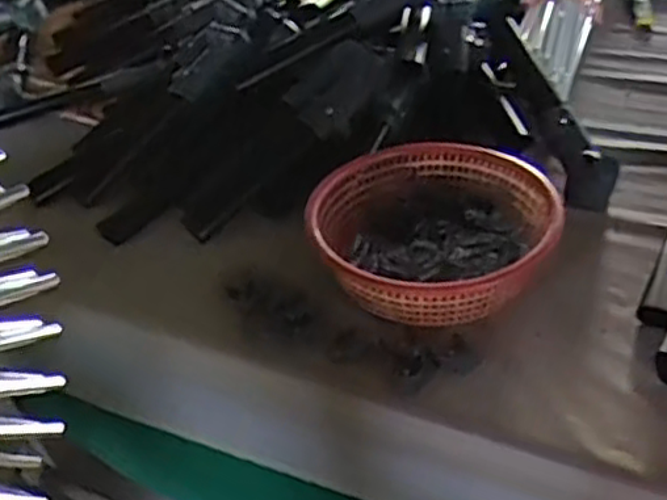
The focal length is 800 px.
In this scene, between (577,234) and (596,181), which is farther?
(596,181)

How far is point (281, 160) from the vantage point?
3.976 ft

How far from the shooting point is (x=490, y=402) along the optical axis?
0.84 m

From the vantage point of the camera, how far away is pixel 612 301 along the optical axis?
95.9cm

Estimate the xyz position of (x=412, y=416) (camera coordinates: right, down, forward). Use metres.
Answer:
(0.084, 0.177, 0.848)

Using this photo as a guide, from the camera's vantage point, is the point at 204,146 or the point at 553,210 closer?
the point at 553,210

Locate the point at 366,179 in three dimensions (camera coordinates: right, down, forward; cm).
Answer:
(4.5, -9.5, 108.0)

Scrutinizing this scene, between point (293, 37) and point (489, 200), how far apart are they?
49.5cm

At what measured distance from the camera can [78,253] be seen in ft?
3.65

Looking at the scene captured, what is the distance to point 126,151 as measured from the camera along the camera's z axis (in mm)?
1222

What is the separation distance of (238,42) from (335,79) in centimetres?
24.2

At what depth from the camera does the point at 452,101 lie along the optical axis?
119.1 cm

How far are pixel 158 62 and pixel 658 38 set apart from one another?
934mm

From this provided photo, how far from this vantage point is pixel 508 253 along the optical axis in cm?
100.5

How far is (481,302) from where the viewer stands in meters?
0.89

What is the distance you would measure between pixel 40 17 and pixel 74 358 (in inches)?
36.83

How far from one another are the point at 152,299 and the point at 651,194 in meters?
0.71

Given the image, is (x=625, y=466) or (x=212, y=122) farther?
(x=212, y=122)

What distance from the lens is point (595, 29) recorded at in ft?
5.15

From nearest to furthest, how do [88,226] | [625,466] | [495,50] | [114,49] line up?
[625,466] < [88,226] < [495,50] < [114,49]

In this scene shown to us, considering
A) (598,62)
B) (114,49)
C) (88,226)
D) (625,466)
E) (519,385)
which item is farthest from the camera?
(114,49)

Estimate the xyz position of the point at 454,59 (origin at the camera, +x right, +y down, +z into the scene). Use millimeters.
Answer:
(190, -298, 1261)

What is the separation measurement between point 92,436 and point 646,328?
792mm
